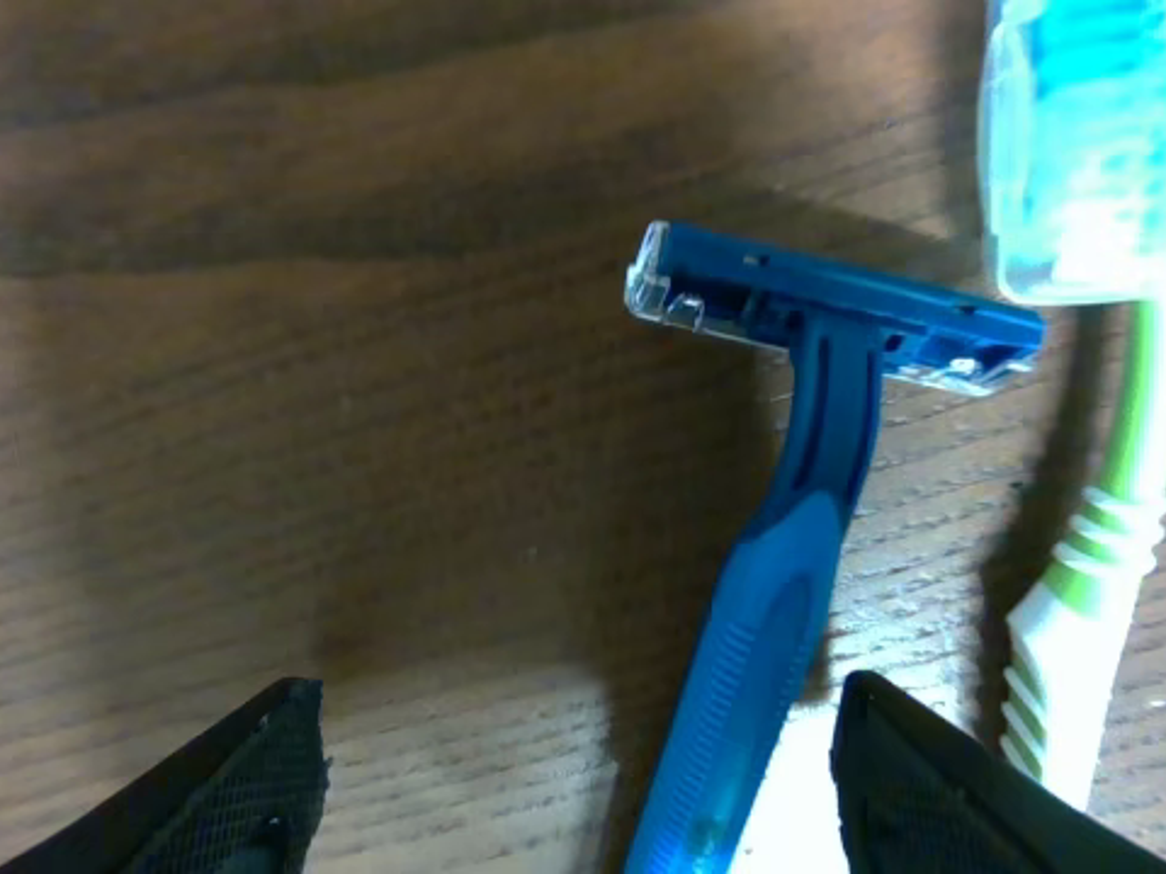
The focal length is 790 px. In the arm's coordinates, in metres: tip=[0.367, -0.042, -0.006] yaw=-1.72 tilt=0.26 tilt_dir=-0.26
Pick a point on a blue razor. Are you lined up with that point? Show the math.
Blue razor: pixel (865, 326)
Spot straight below the gripper: (553, 693)
Error right in the picture: about 0.031 m
Error up in the picture: about 0.047 m
Picture right, in the arm's axes = (cos(yaw), sin(yaw)) = (cos(-1.72), sin(-1.72)) = (-0.149, -0.989)
Picture up, in the arm's axes = (-sin(yaw), cos(yaw)) = (0.989, -0.149)
Move = error right * picture right + error up * picture up = 0.031 * (-0.149, -0.989) + 0.047 * (0.989, -0.149) = (0.042, -0.038) m
Goal = tip + move = (0.367, -0.042) + (0.042, -0.038) = (0.409, -0.080) m
Length of the move = sqrt(0.042^2 + (-0.038)^2) = 0.057 m
Lined up (within 0.02 m)? 0.057 >= 0.02, so no
